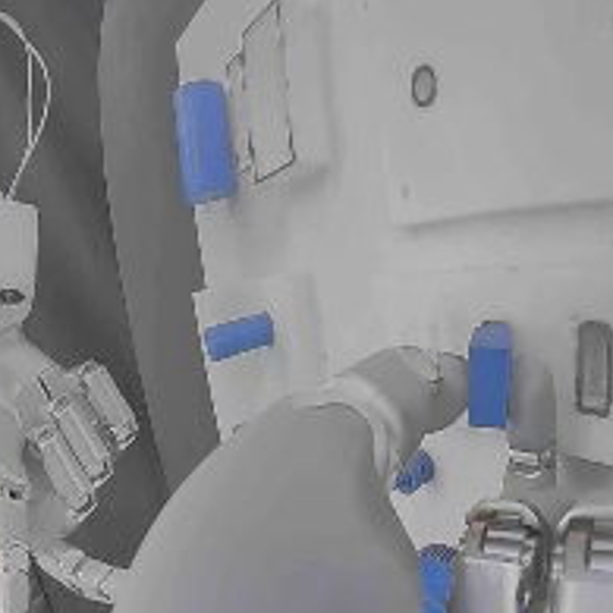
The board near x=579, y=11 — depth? 0.095 metres.
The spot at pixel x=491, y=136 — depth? 0.123 metres.
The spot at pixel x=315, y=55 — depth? 0.194 metres.
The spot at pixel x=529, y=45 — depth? 0.109 metres.
